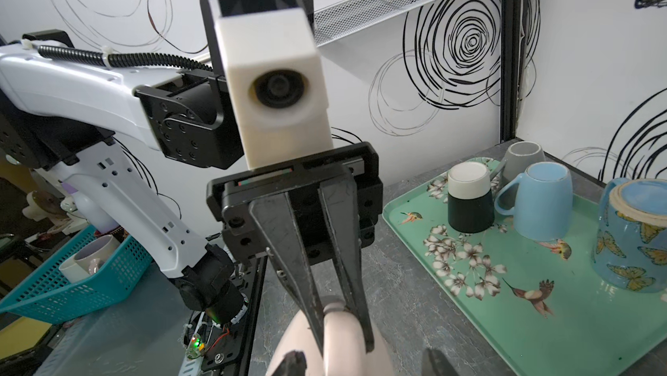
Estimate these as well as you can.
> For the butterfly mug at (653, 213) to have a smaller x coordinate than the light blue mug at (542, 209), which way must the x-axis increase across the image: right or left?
left
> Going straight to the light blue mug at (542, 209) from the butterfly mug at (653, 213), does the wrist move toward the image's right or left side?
left
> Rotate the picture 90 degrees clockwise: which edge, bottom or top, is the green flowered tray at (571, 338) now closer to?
bottom
